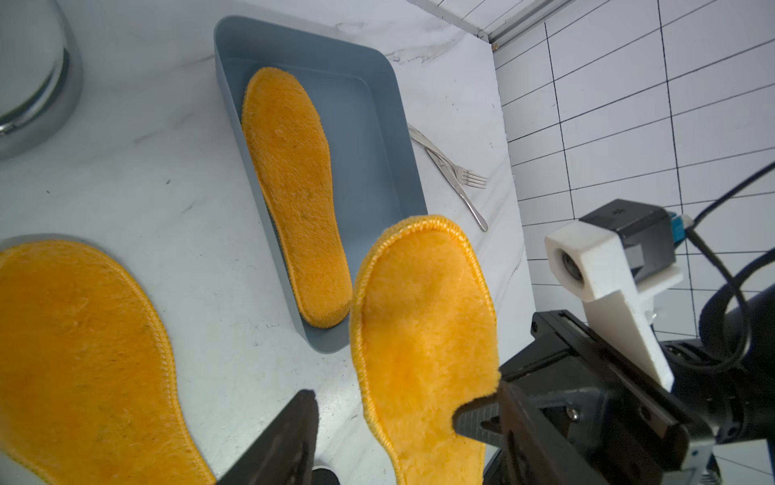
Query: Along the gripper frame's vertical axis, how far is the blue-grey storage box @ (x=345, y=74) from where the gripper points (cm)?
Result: Move 10.9 cm up.
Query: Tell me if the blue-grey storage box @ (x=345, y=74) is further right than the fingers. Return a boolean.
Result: False
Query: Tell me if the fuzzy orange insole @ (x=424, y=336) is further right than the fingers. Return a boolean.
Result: True
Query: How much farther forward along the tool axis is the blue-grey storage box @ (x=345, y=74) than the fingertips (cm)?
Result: 30.5 cm along the approach axis.
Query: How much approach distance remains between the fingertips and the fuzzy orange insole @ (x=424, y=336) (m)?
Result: About 0.043 m along the axis.
